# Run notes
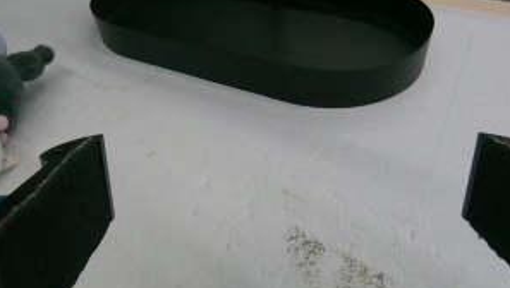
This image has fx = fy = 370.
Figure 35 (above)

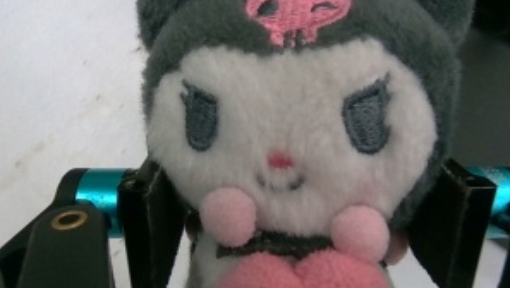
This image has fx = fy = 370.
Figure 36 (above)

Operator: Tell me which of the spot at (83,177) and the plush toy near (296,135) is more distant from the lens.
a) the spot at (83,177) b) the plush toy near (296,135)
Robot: a)
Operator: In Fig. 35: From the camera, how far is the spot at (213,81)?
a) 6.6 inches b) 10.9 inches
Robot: b)
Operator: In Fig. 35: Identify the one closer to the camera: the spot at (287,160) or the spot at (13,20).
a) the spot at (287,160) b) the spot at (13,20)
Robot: a)
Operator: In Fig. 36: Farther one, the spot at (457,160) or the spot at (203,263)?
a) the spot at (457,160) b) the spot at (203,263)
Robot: a)
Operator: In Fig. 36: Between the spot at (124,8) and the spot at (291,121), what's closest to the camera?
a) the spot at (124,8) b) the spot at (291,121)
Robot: b)
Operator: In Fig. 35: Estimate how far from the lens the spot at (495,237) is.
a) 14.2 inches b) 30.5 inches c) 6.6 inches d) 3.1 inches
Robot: d)
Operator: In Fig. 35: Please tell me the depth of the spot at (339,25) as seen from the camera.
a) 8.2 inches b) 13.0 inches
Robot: b)
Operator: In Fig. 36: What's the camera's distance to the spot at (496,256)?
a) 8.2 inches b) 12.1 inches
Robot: a)
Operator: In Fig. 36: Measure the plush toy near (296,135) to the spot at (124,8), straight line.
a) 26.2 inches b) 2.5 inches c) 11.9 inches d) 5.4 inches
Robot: c)
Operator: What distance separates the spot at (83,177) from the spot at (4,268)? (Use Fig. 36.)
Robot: 0.8 inches
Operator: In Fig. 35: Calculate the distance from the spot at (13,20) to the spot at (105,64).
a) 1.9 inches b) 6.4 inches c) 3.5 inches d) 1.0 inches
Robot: b)
